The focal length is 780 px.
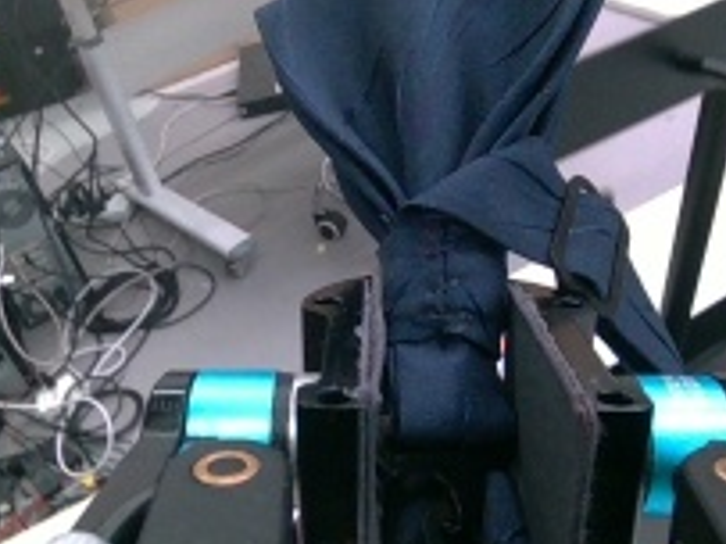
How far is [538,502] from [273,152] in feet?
6.434

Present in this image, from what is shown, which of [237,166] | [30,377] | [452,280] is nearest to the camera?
[452,280]

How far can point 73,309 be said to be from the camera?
61.37 inches

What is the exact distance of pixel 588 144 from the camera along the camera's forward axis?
202 mm

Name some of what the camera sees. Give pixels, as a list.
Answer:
- navy bow tie (448, 152)

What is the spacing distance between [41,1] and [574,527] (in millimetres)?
2635

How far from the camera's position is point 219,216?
1805 mm

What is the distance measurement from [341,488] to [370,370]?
0.013 meters

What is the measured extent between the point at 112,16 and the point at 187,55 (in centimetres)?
17.0

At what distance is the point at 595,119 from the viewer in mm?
200

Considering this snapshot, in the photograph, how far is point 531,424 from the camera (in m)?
0.088

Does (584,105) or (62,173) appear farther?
(62,173)

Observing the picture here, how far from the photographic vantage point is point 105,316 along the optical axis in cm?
156.9

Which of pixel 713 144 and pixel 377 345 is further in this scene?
pixel 713 144

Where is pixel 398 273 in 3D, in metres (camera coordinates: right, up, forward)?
(0.004, 0.000, 0.097)

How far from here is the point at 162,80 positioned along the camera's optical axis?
1.711m

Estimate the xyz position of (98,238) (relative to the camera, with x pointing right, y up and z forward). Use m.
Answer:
(-0.616, 0.077, 1.816)

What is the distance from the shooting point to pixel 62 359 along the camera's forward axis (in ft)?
4.814
